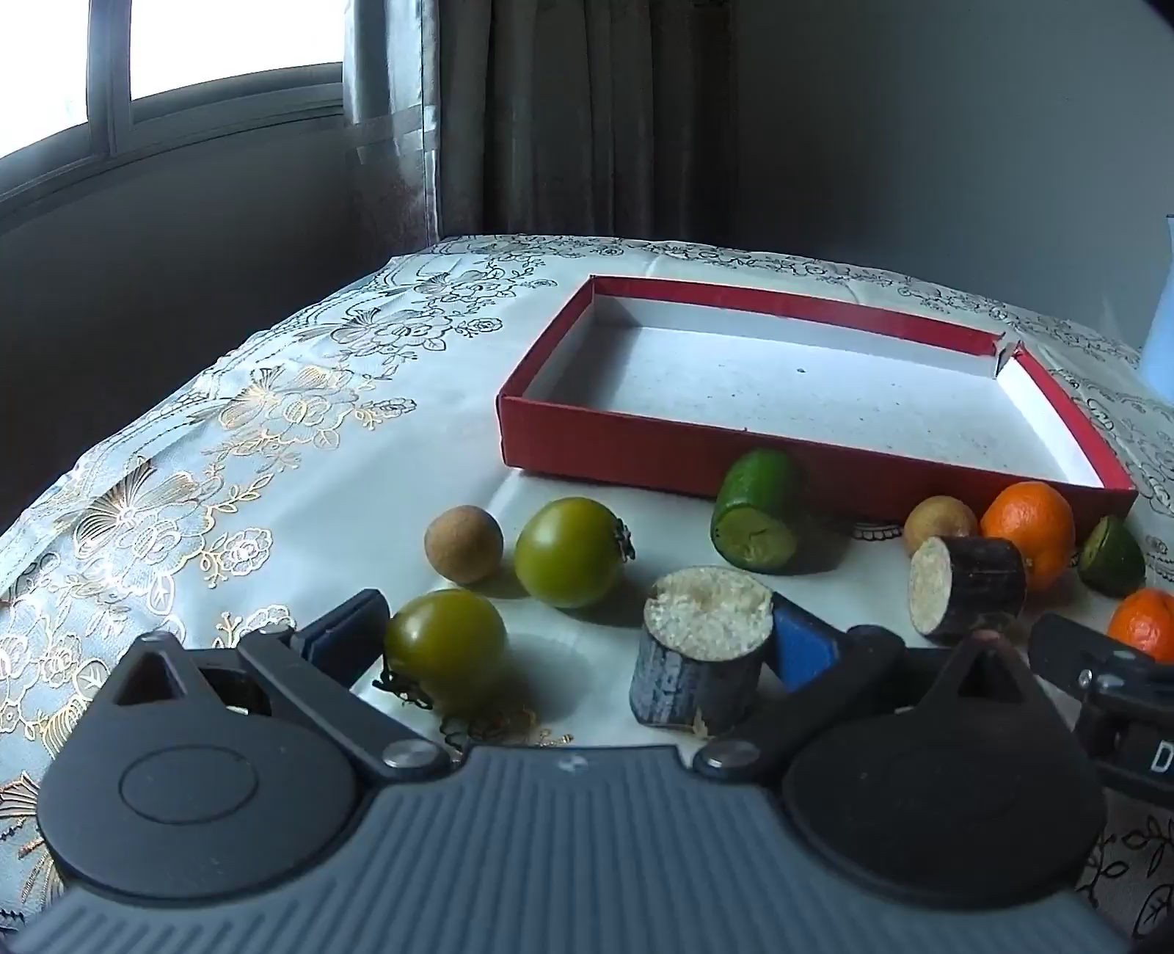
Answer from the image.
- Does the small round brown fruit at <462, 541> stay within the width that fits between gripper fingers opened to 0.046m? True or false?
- True
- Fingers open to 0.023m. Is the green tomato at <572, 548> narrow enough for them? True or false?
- False
